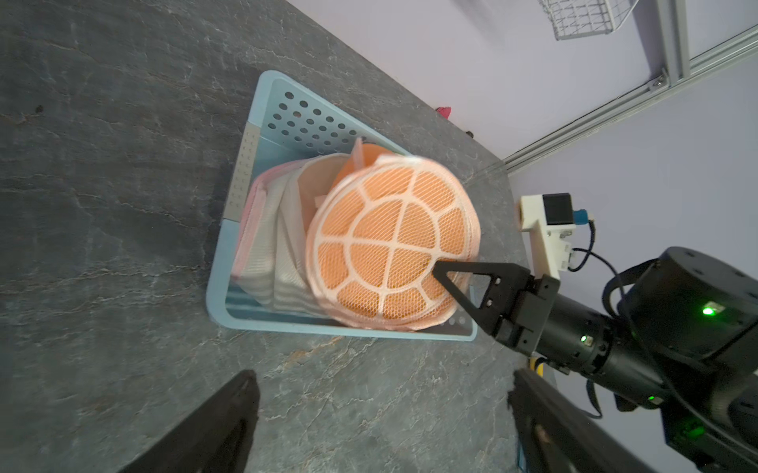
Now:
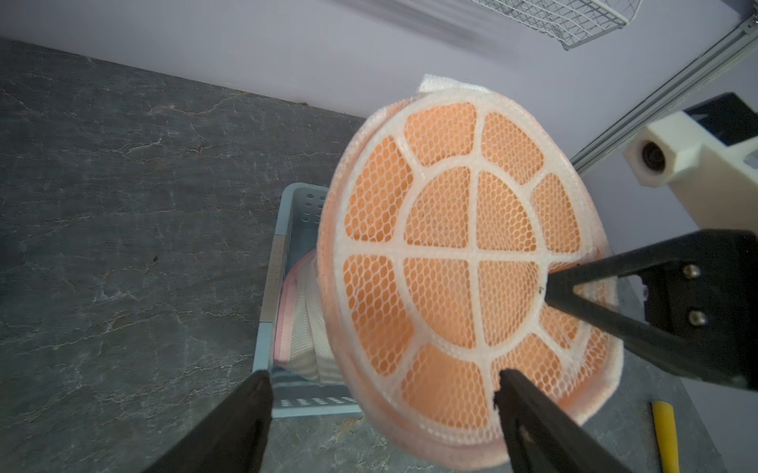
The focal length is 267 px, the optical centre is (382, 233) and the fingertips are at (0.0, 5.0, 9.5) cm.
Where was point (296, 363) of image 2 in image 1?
[251, 282]
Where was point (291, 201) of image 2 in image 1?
[269, 91]
